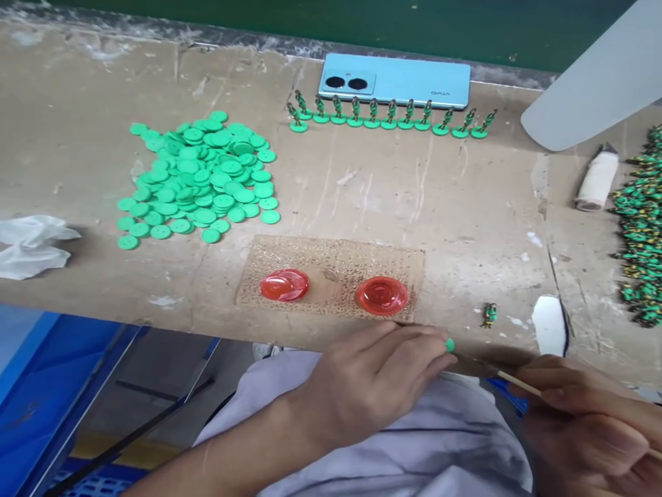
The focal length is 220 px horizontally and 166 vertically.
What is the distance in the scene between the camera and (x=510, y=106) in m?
0.218

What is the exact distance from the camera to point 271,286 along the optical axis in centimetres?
16.7

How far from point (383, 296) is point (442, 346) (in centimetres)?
6.6

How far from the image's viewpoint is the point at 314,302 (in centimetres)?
19.4

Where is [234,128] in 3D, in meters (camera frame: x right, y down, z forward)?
(-0.098, -0.164, 0.241)

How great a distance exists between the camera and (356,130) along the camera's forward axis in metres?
0.232

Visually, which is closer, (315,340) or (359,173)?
(315,340)

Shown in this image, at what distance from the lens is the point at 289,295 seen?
6.55 inches

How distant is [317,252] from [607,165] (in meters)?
0.312

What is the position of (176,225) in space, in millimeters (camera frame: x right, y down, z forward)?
(-142, -28, 222)

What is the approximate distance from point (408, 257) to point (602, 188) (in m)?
0.209

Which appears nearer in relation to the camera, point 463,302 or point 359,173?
point 463,302

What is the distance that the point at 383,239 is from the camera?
20.3cm

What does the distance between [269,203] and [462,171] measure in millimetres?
201

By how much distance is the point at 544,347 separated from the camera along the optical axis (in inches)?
6.53

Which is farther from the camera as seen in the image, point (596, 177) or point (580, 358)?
point (596, 177)

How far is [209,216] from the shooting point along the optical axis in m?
0.221

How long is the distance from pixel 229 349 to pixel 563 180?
1042 millimetres

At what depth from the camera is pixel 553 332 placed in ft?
0.552

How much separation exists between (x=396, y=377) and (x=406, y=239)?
0.142 metres

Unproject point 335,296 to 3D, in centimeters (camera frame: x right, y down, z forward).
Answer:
(0.5, 5.6, 19.3)
